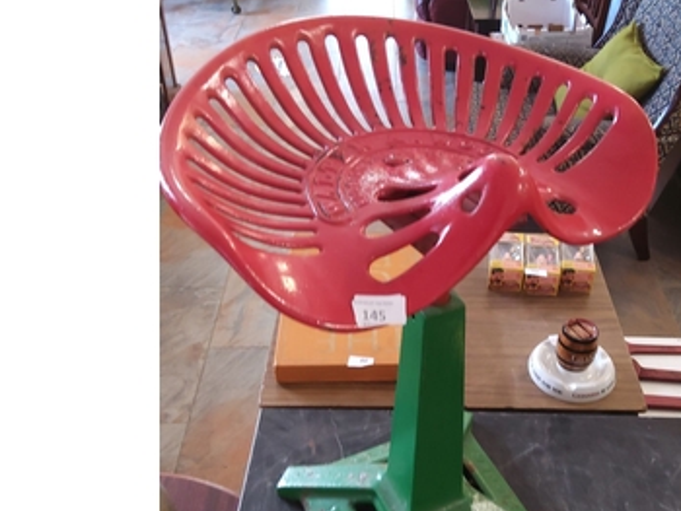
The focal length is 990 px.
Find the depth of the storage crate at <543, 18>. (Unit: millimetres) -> ~3819 mm
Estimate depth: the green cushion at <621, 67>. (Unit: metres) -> ~3.083 m
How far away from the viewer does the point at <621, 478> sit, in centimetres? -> ~193.9 cm
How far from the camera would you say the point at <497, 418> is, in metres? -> ~2.026 m
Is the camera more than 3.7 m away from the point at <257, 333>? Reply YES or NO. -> NO
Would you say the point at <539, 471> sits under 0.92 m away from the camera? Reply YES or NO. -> NO
